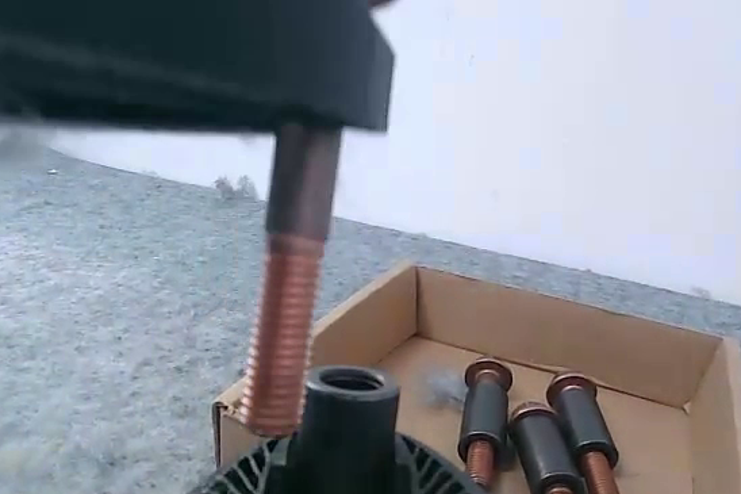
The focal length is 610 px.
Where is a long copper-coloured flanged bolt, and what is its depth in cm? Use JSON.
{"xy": [306, 152], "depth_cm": 8.2}
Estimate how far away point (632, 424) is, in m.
0.272
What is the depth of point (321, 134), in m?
0.082
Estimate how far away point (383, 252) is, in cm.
44.8
